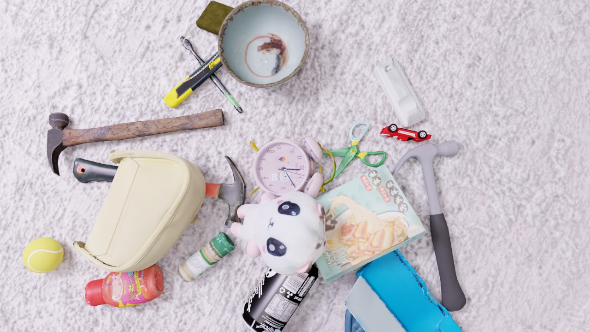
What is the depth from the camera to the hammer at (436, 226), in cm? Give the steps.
Opposite edges: (441, 143), (449, 311)
Actual size parallel to the image plane ~ 31.2 cm
Apparent size = sqrt((449 - 441)**2 + (311 - 143)**2) = 168 px
Focal length ~ 420 px
Depth = focal length * actual size / apparent size = 420 * 31.2 / 168 = 78.0 cm
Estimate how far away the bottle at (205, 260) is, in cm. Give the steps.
Opposite edges: (180, 277), (229, 238)
Actual size parallel to the image plane ~ 11.6 cm
Apparent size = sqrt((229 - 180)**2 + (277 - 238)**2) = 63 px
Depth = focal length * actual size / apparent size = 420 * 11.6 / 63 = 77.3 cm
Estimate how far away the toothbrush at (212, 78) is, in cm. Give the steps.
Opposite edges: (181, 36), (242, 112)
Actual size parallel to the image plane ~ 18.9 cm
Apparent size = sqrt((242 - 181)**2 + (112 - 36)**2) = 97 px
Depth = focal length * actual size / apparent size = 420 * 18.9 / 97 = 81.8 cm
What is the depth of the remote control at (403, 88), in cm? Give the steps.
Opposite edges: (383, 61), (416, 123)
Actual size parallel to the image plane ~ 13.2 cm
Apparent size = sqrt((416 - 383)**2 + (123 - 61)**2) = 70 px
Depth = focal length * actual size / apparent size = 420 * 13.2 / 70 = 79.2 cm
